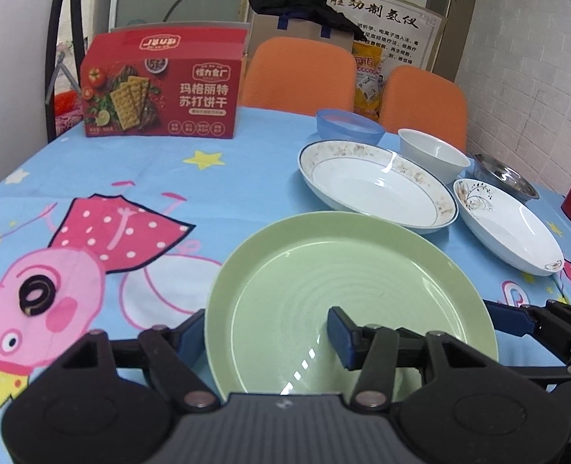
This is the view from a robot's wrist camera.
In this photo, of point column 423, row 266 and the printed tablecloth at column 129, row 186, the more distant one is the printed tablecloth at column 129, row 186.
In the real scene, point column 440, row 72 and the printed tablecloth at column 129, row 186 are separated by 60.9 in, point to point.
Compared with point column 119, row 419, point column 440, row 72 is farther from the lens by 45.0 in.
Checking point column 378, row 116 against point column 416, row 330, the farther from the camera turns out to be point column 378, row 116.
